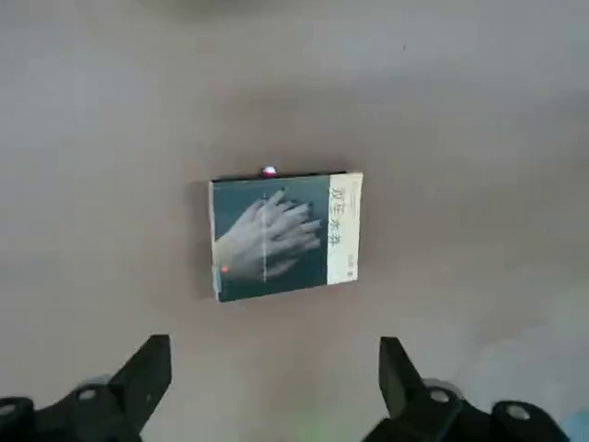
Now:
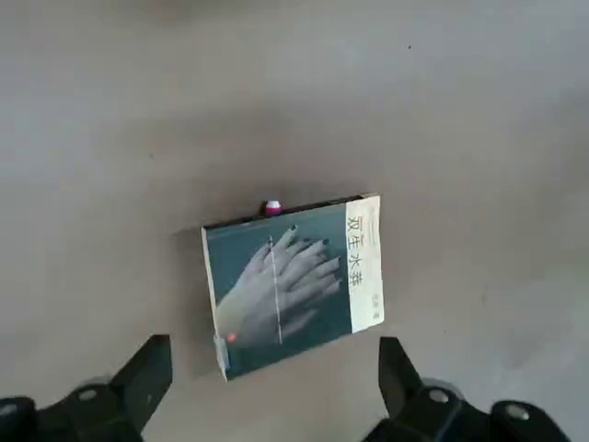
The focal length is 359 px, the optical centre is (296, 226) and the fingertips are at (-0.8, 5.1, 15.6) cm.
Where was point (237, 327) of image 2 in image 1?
[229, 262]
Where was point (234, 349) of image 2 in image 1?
[225, 279]
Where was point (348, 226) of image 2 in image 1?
[331, 195]
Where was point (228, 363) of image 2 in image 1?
[221, 289]
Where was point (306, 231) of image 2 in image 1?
[294, 194]
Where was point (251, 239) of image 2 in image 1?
[247, 194]
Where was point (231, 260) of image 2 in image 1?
[229, 208]
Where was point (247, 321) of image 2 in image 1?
[236, 259]
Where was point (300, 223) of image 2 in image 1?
[290, 187]
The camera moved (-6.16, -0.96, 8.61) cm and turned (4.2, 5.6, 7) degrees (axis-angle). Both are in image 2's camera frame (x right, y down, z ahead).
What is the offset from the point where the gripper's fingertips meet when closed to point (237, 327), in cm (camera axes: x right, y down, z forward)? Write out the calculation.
In image 1: (229, 262)
Lens distortion: small
Corrected for the turn = (229, 262) rotated by (-4.2, -5.6, -7) degrees = (198, 300)
Parallax in x = 198 - 237 = -39 px
Pixels from centre = 198 - 296 = -98 px
Depth = (focal length * move right - pixels from centre * move ahead) / parallax = (359 * (-6.16) - (-98) * 8.61) / (-39) = (-2211.44 - (-843.78)) / (-39) = -1367.66 / (-39) = 35.1 cm
Right of the camera = (x - centre x) * depth / focal length = (237 - 296) * 35.1 / 359 = -5.8 cm
Down from the camera = (y - centre y) * depth / focal length = (327 - 226) * 35.1 / 359 = 9.9 cm
Offset = (right, down, depth) - fingertips = (-5.8, 9.9, 35.1) - (-0.8, 5.1, 15.6) = (-5.0, 4.8, 19.5) cm
Between the fingers? no
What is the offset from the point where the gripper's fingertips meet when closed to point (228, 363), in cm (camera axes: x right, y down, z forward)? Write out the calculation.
In image 1: (221, 289)
Lens distortion: small
Corrected for the turn = (221, 289) rotated by (-4.2, -5.6, -7) degrees = (192, 330)
Parallax in x = 192 - 228 = -36 px
Pixels from centre = 192 - 296 = -104 px
Depth = (focal length * move right - pixels from centre * move ahead) / parallax = (359 * (-6.16) - (-104) * 8.61) / (-36) = (-2211.44 - (-895.44)) / (-36) = -1316 / (-36) = 36.6 cm
Right of the camera = (x - centre x) * depth / focal length = (228 - 296) * 36.6 / 359 = -6.9 cm
Down from the camera = (y - centre y) * depth / focal length = (363 - 226) * 36.6 / 359 = 14.0 cm
Offset = (right, down, depth) - fingertips = (-6.9, 14.0, 36.6) - (-0.8, 5.1, 15.6) = (-6.1, 8.9, 21.0) cm
Between the fingers? no
